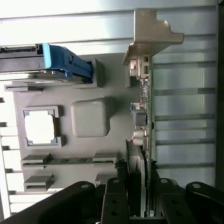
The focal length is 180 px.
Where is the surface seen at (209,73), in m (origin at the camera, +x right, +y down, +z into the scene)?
(0.146, -0.057, 0.265)

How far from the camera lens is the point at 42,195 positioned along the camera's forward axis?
12.64 inches

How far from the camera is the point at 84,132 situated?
147mm

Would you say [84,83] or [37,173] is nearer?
[84,83]

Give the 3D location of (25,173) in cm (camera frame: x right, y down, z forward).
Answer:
(-14.2, 10.2, 31.0)

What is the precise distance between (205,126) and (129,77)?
0.145m

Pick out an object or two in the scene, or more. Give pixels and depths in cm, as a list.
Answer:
- narrow memory stick [70, 161]: 28.2 cm
- square processor [39, 127]: 28.2 cm
- gpu [146, 119]: 13.2 cm
- tray [112, 88]: 28.1 cm
- silver end bracket [150, 33]: 9.3 cm
- blue handle [67, 63]: 14.9 cm

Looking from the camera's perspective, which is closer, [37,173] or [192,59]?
[192,59]

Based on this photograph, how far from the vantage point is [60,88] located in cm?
28.7

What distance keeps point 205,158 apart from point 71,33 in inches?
11.23

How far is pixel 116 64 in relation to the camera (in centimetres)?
27.6

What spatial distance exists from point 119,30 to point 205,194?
25.0 centimetres

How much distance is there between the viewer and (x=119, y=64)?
0.276m

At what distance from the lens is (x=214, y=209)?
0.086 metres

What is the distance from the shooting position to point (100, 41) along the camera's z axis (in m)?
0.280

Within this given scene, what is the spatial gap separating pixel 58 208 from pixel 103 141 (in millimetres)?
206

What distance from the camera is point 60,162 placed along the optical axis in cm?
28.2
